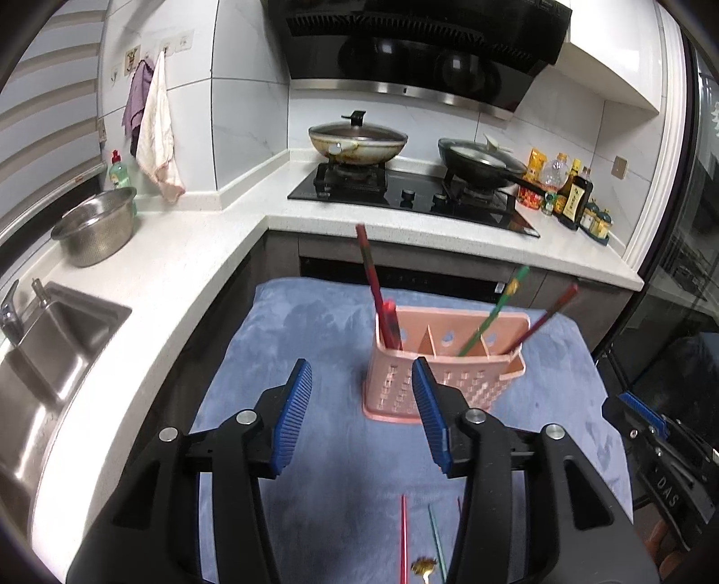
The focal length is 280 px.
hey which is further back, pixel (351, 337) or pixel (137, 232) Pixel (137, 232), I'd say.
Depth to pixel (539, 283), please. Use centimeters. Its depth is about 70.8 cm.
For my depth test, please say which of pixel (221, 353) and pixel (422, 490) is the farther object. Pixel (221, 353), I'd say.
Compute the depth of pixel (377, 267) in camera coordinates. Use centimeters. Roughly 73.1 cm from the viewpoint.
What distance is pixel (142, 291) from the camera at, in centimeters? It's about 38.2 cm away.
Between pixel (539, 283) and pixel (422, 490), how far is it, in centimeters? About 69.7 cm.
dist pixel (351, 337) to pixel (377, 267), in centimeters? Close to 32.7 cm.
